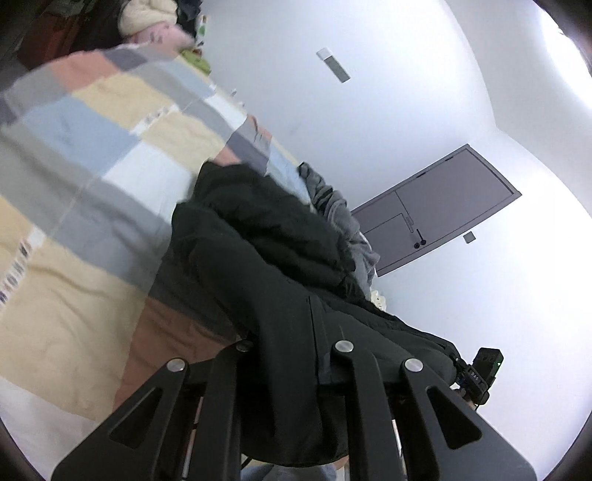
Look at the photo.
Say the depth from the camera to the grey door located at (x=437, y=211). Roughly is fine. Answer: Approximately 68 inches.
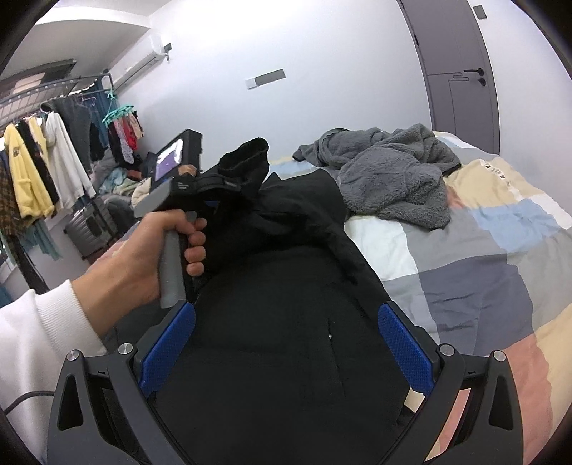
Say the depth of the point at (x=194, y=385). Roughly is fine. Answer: Approximately 7 inches.
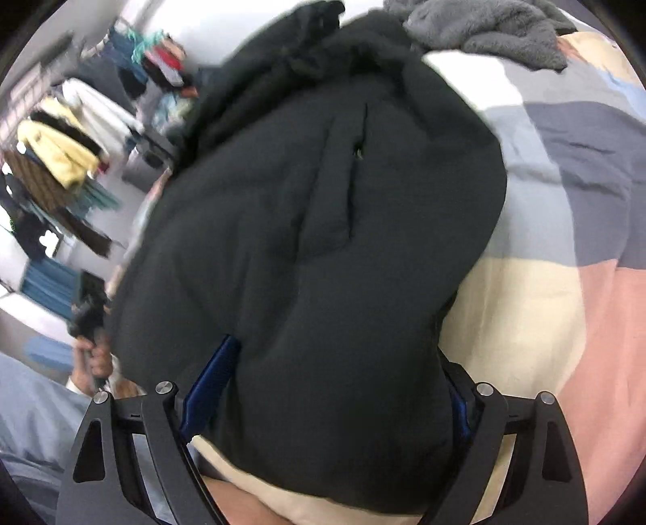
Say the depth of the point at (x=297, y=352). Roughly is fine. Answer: Approximately 4 inches.
